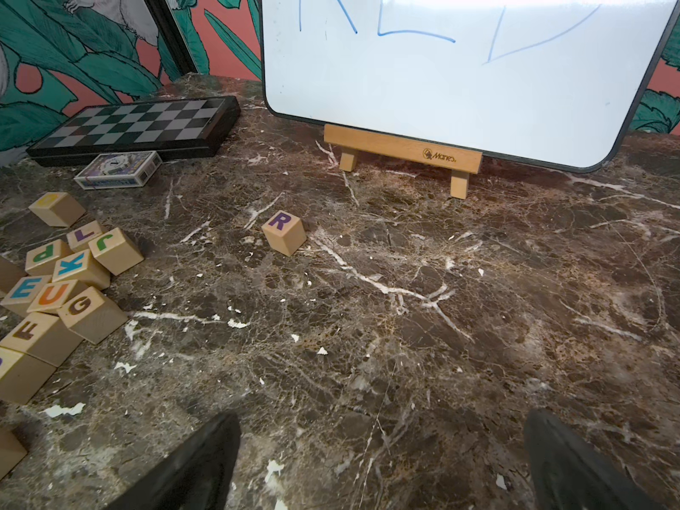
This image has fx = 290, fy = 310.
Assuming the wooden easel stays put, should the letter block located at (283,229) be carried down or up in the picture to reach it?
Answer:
up
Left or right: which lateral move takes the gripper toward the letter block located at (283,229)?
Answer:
left
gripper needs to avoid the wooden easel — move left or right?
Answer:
right
